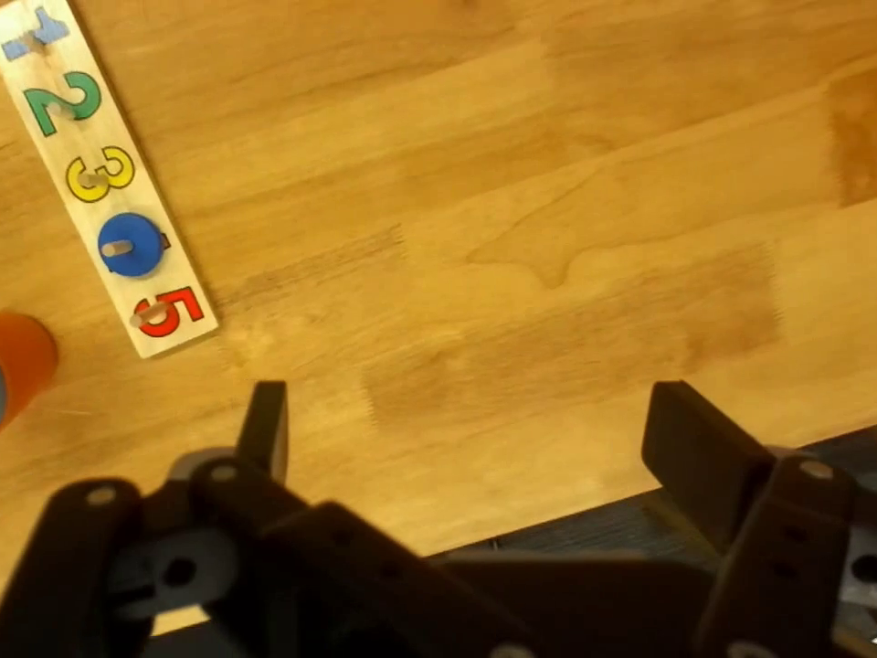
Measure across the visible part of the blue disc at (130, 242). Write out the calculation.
True span ≈ 3.8 cm
Opposite edges: (130, 213), (130, 276)
Span in pixels = 276 − 213 = 63 px
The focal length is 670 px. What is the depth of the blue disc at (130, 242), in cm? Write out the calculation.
Depth = focal length × true span ÷ span in pixels = 670 × 3.8 ÷ 63 = 40.4 cm
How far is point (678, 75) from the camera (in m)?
0.399
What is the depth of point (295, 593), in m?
0.091
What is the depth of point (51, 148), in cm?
40.2
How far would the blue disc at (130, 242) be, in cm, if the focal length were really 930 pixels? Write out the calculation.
Depth = focal length × true span ÷ span in pixels = 930 × 3.8 ÷ 63 = 56.1 cm
